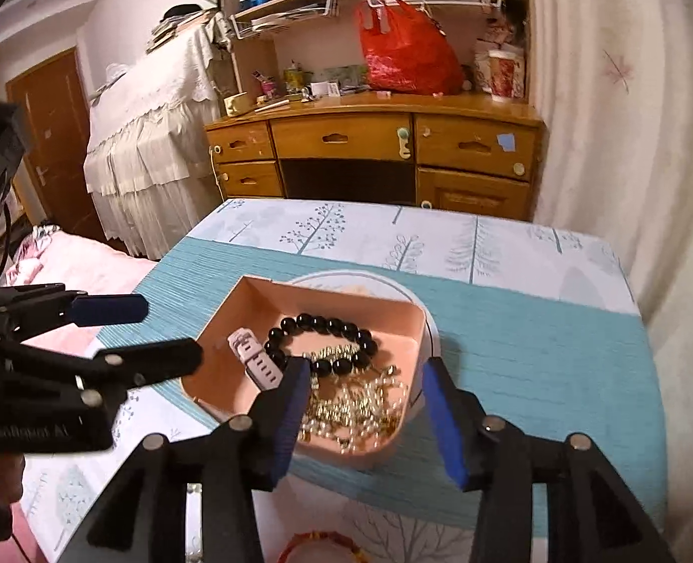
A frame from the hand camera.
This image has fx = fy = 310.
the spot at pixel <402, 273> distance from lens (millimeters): 332
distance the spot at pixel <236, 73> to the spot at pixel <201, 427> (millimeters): 1405
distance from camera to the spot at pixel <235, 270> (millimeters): 383
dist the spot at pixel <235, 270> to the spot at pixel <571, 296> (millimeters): 404
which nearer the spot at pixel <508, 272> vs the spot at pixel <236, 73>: spot at pixel <508, 272>
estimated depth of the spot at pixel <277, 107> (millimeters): 962
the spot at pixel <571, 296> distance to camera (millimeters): 266
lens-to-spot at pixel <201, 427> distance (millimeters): 225
